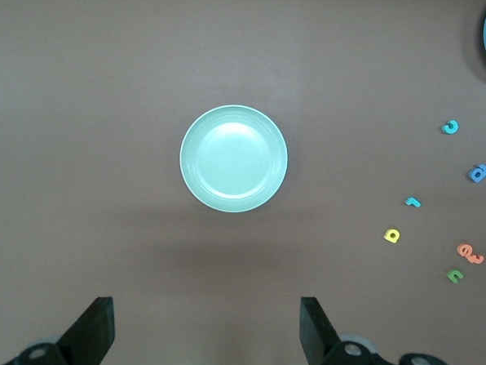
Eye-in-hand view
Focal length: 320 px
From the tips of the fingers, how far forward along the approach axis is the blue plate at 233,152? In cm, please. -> Approximately 44 cm
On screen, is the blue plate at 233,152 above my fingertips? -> Yes
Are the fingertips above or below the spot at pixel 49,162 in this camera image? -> Below
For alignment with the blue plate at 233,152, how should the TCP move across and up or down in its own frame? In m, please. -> Right: 0.02 m; up: 0.08 m
